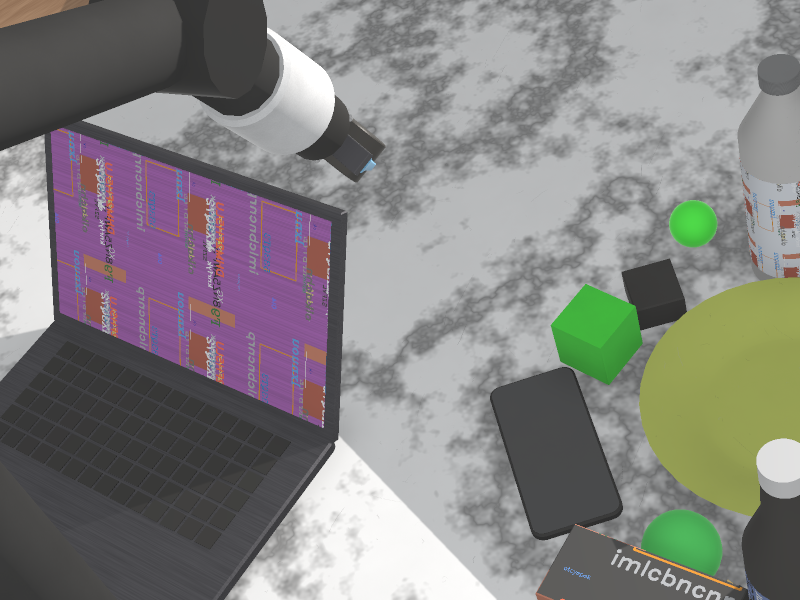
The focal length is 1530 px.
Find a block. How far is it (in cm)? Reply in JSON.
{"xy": [654, 293], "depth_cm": 123.9}
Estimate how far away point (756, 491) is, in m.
1.12
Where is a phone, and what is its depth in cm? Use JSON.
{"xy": [555, 454], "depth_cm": 118.6}
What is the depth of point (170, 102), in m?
1.59
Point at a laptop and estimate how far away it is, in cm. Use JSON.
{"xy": [176, 363], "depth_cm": 132.5}
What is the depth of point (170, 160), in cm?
124.5
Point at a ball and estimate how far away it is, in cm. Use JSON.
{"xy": [693, 223], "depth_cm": 126.6}
